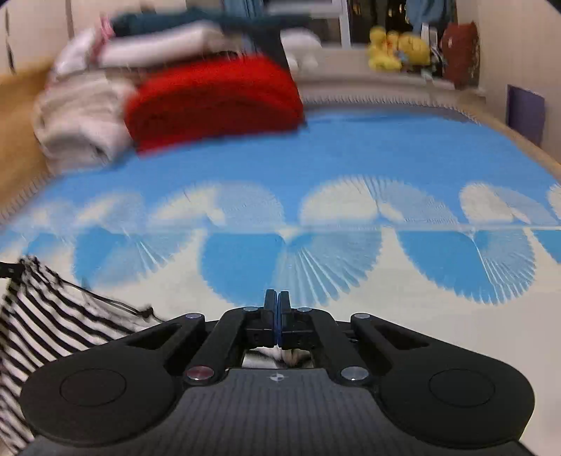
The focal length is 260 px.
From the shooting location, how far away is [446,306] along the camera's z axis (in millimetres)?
267

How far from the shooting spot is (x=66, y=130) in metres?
0.752

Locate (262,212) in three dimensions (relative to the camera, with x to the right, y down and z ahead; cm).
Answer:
(-2.7, -4.0, 47.6)

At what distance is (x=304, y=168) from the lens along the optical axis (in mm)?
599

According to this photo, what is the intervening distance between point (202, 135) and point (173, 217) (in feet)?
1.360

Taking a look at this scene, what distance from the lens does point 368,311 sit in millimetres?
286

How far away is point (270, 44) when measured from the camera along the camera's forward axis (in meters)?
0.771

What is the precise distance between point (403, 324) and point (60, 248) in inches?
27.42

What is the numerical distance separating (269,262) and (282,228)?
77 mm

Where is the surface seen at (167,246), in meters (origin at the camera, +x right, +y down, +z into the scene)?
(-0.191, 0.022, 0.430)

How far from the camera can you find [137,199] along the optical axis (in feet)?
1.939

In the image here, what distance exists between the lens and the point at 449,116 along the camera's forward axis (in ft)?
2.859

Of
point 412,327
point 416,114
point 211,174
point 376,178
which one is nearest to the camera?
point 412,327

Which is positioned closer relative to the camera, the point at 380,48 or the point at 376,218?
the point at 376,218

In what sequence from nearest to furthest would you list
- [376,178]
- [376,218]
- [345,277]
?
1. [345,277]
2. [376,218]
3. [376,178]

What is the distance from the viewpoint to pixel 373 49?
3.543ft

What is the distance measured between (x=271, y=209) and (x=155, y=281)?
0.238m

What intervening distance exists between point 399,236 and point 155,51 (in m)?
0.960

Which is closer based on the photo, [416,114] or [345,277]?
[345,277]

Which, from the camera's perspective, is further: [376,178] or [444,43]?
[444,43]

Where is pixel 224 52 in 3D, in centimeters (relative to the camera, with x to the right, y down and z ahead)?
(-17.9, -61.5, 72.8)

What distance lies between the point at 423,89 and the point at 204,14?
1053mm

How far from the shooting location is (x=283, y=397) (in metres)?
0.049
